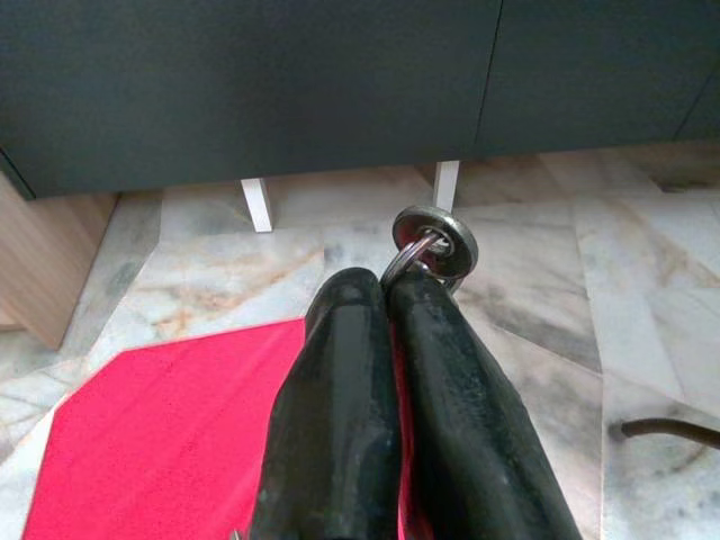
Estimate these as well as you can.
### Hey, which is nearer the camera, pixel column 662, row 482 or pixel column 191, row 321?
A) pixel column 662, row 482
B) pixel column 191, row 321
A

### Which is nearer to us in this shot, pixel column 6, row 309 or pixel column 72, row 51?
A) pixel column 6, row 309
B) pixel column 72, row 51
B

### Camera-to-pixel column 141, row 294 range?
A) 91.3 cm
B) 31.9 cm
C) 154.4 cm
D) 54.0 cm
A

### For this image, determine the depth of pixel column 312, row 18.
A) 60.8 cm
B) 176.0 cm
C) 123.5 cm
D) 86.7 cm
A

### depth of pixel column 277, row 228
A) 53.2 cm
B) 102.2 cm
B

